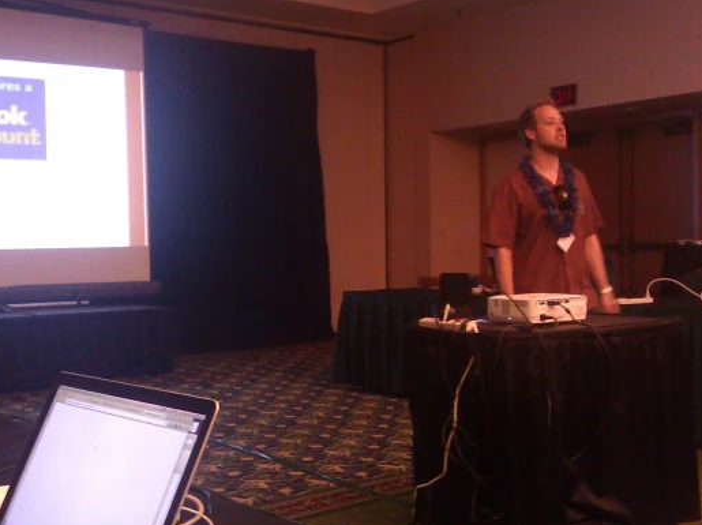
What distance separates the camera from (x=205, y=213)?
7.57 meters

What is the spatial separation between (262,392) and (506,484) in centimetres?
339

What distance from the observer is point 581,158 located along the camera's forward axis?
7785 mm

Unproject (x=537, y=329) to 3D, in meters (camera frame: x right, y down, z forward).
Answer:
(0.50, 0.18, 2.34)

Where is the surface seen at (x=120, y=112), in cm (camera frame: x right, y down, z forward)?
(-180, -117, 694)

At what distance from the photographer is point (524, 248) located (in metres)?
3.05

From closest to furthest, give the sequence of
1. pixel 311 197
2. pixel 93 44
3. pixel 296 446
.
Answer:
pixel 296 446 < pixel 93 44 < pixel 311 197

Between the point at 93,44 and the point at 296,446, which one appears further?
the point at 93,44

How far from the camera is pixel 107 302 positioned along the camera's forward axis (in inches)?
273

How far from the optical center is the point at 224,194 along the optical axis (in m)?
7.67

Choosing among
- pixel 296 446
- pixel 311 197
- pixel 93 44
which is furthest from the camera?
pixel 311 197

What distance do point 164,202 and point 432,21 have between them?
2.95 meters

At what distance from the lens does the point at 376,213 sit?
882 cm

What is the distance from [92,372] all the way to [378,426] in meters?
2.36

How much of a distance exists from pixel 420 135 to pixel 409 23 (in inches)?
41.8

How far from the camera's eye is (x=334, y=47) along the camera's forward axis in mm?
8506

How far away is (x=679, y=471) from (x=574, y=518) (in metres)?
0.43

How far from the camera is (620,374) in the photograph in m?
2.41

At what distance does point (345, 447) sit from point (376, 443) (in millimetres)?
162

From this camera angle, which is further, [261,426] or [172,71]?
[172,71]

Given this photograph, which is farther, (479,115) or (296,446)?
(479,115)

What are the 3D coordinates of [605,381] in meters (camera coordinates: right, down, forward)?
(0.70, 0.32, 2.40)

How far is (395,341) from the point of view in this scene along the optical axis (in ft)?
17.5
